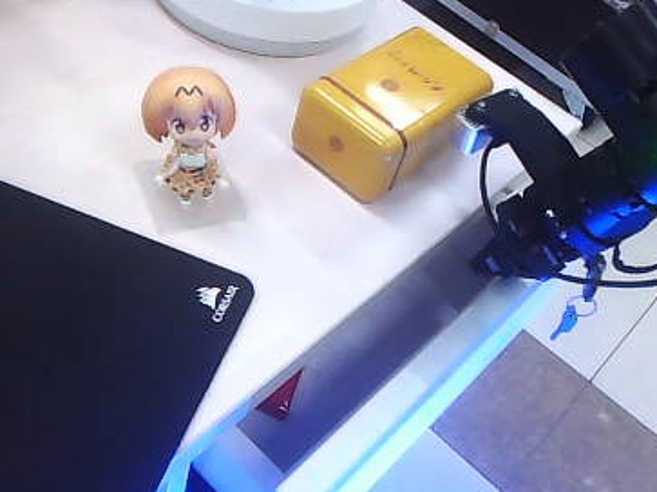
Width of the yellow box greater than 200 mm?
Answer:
No
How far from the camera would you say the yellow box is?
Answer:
554 mm
